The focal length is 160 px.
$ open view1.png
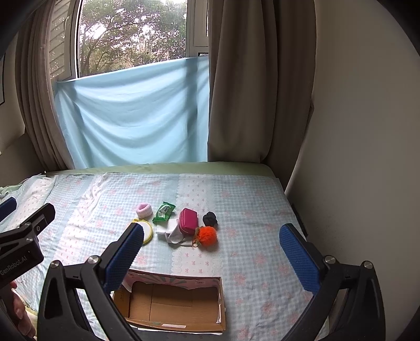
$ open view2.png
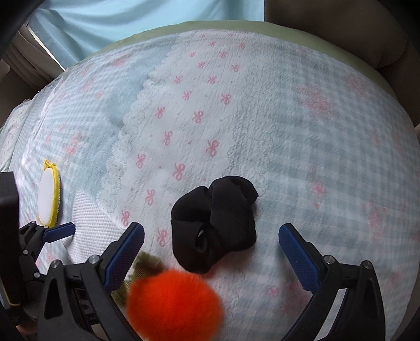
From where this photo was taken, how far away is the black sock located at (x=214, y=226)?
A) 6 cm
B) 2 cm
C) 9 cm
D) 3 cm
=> C
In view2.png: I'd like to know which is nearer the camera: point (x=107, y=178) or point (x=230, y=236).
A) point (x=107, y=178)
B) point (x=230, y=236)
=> B
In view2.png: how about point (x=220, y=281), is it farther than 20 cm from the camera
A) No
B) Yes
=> A
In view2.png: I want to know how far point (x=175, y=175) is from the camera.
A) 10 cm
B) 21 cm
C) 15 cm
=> C
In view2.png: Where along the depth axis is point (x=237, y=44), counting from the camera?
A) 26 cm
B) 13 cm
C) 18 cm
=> C
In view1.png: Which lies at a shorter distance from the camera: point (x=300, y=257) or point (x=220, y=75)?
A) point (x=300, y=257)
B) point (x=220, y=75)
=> A
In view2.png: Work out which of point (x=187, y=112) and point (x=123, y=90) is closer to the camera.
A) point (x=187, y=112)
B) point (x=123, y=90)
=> A
